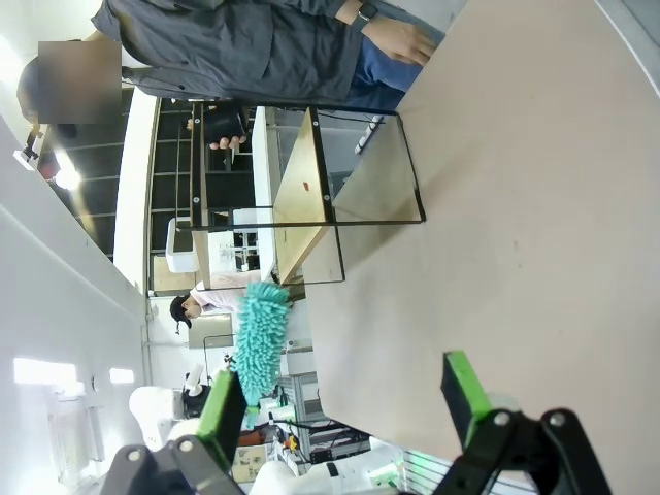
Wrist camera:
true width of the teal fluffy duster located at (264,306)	91 millimeters
